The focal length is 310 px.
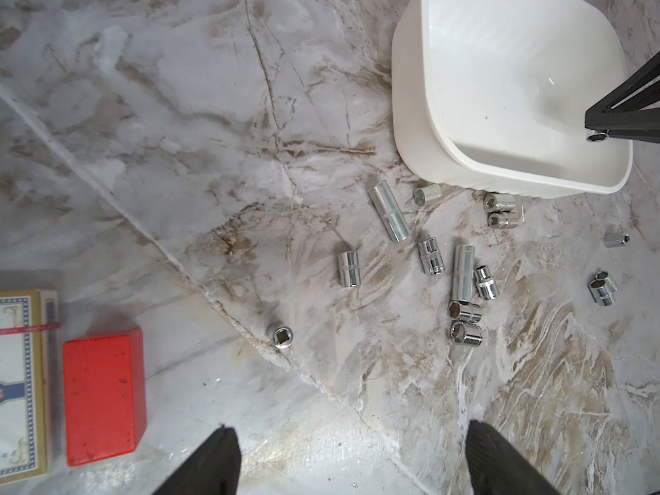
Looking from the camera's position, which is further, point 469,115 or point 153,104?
point 469,115

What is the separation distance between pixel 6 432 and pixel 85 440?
3.5cm

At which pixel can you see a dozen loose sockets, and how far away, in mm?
[461, 274], 265 mm

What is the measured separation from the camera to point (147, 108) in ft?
0.696

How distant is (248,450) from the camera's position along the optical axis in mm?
205

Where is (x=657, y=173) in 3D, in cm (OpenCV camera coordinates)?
(46.3, -9.8, 40.7)

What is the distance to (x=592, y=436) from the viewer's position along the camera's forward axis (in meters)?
0.313

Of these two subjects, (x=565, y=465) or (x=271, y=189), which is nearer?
(x=271, y=189)

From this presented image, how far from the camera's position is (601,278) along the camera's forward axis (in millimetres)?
334

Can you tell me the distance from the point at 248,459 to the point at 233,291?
0.106 meters

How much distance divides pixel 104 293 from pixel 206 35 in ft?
0.566

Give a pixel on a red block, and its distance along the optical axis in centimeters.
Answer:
(102,394), 16.3 centimeters

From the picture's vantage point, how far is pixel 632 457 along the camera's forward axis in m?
0.332

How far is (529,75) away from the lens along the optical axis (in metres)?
0.330

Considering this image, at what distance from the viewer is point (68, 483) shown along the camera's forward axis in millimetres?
175

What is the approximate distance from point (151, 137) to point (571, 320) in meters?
0.422

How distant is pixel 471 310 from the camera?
25.9cm

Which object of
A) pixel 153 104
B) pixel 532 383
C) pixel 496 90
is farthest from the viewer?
pixel 496 90

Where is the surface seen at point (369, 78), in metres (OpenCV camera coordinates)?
(0.035, -0.134, 0.269)
